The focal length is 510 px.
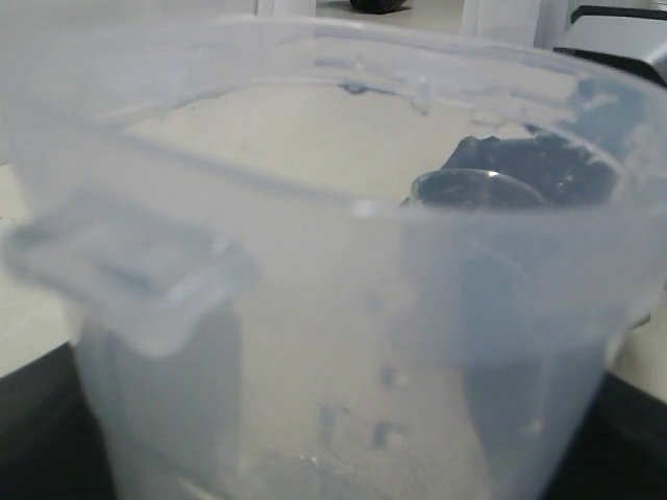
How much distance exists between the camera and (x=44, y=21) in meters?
0.446

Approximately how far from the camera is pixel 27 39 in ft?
1.426

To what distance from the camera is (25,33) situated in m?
0.432
